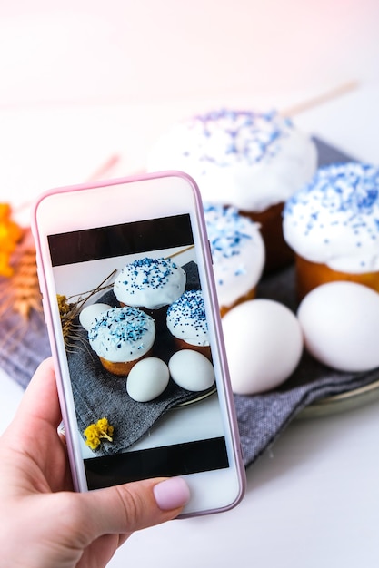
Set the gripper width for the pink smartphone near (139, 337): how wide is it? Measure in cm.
7.1 cm

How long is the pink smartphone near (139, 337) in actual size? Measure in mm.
144 mm

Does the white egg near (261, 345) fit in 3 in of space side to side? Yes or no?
Yes

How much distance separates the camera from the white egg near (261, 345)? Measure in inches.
21.3 in

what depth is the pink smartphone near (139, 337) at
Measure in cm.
46.5 cm

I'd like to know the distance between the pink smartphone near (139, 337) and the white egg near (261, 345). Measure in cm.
9.6 cm

